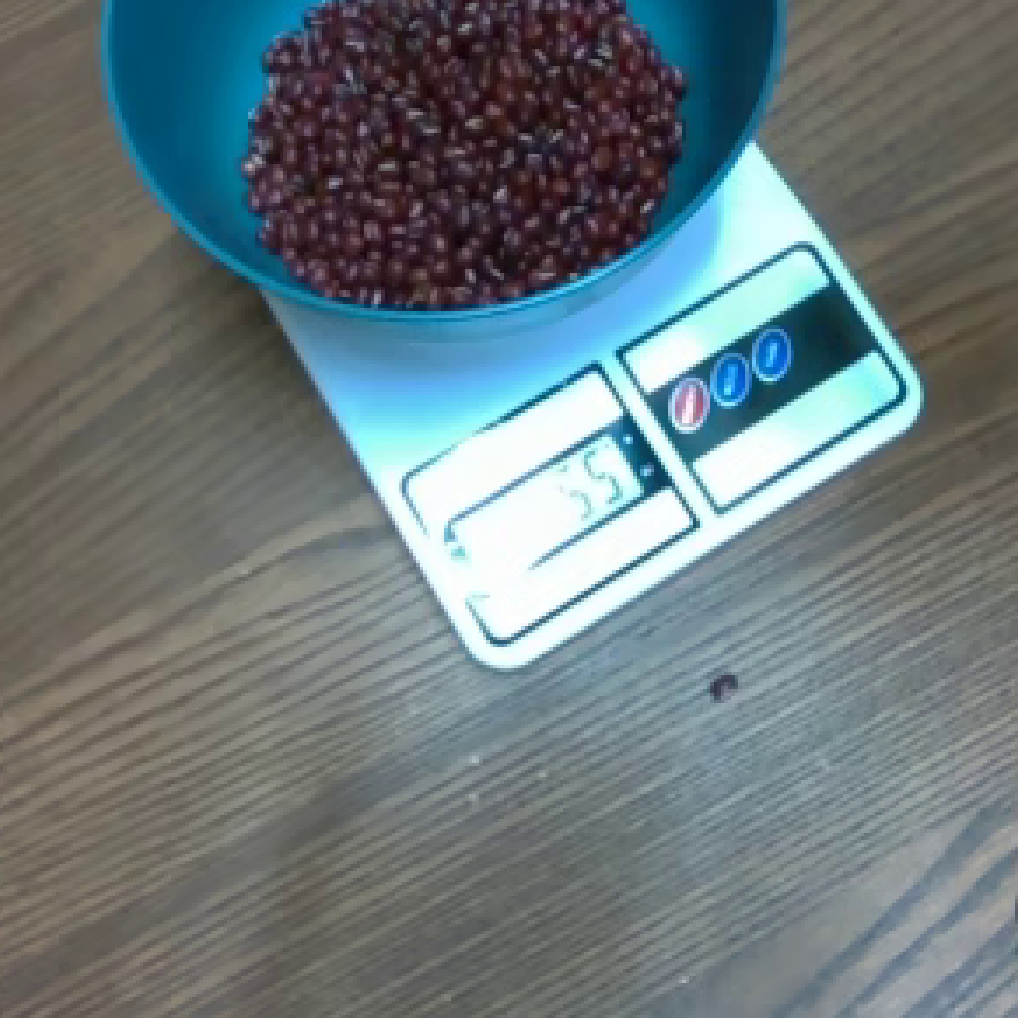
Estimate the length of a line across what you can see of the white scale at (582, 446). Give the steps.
True size ≈ 15.1 cm
Edges: (378, 494), (824, 239)
Size in the image = √((824 - 378)² + (494 - 239)²) = 514 px
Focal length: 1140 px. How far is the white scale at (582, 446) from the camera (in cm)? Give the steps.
Distance = focal length × true size / size in the image = 1140 × 15.1 / 514 = 33.5 cm
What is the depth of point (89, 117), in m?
0.391
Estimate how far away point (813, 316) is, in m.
0.334
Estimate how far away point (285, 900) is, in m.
0.314
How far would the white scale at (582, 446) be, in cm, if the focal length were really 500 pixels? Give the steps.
Distance = focal length × true size / size in the image = 500 × 15.1 / 514 = 14.7 cm
